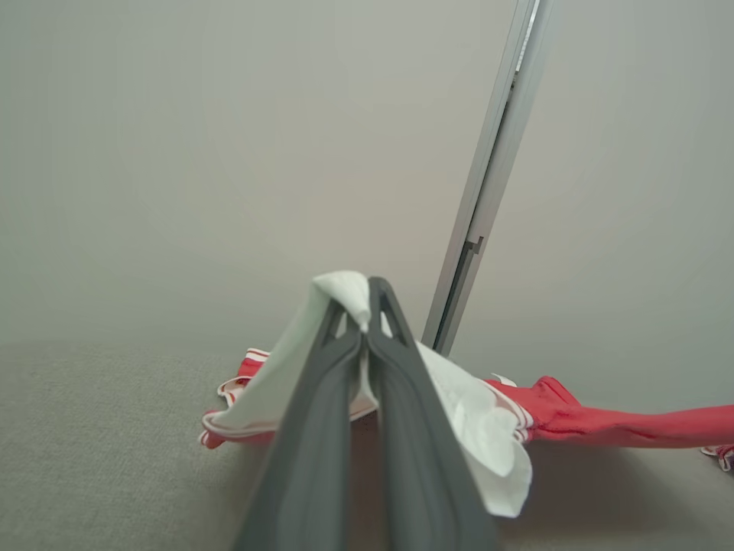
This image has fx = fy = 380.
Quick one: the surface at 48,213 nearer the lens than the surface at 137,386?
Nope
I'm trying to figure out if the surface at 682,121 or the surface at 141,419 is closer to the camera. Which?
The surface at 141,419
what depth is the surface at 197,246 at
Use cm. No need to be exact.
About 65 cm
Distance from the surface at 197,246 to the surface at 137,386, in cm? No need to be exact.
About 34 cm
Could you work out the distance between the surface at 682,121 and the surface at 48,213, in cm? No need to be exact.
About 111 cm
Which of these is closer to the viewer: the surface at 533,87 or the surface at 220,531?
The surface at 220,531
